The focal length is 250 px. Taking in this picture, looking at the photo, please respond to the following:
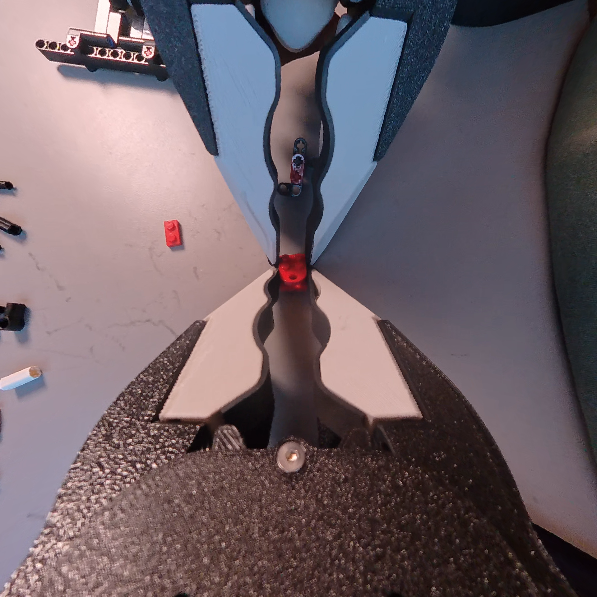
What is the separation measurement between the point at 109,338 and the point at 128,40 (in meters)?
0.19

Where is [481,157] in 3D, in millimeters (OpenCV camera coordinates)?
(124, -95, 169)

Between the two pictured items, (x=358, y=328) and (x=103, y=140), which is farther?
(x=103, y=140)

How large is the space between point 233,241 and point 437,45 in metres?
0.12

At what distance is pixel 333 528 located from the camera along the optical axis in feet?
0.14

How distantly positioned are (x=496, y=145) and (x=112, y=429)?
25.1 centimetres

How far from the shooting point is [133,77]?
0.17 meters

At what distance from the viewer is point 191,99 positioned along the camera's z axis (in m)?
0.09

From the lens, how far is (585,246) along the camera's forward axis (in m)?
0.14

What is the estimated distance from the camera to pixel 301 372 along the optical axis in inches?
5.76

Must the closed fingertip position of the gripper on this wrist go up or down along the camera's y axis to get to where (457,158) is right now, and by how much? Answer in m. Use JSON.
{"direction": "up", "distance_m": 0.080}

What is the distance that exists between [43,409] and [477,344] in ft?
0.83

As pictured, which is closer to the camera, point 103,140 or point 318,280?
point 318,280

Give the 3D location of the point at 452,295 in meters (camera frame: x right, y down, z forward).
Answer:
(0.095, -0.002, 0.155)

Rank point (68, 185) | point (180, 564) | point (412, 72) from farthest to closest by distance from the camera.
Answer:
point (68, 185) > point (412, 72) > point (180, 564)

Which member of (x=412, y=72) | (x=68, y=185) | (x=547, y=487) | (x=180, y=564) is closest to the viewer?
(x=180, y=564)

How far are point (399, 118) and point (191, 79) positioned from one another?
0.251 feet

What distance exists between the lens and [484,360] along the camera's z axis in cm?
14.9

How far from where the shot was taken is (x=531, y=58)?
18.2 cm

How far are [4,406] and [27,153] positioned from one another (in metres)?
0.16

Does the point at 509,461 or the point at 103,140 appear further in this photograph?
the point at 103,140

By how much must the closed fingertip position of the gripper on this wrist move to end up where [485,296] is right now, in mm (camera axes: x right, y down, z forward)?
(116, 13, 2)

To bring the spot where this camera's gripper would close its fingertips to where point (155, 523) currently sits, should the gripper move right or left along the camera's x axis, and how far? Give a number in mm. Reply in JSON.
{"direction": "left", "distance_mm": 25}

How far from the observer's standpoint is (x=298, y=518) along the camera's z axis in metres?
0.04

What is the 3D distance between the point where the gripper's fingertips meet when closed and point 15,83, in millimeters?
234

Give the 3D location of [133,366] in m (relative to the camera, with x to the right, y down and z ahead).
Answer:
(-0.095, 0.039, 0.145)

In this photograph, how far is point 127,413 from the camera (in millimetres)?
64
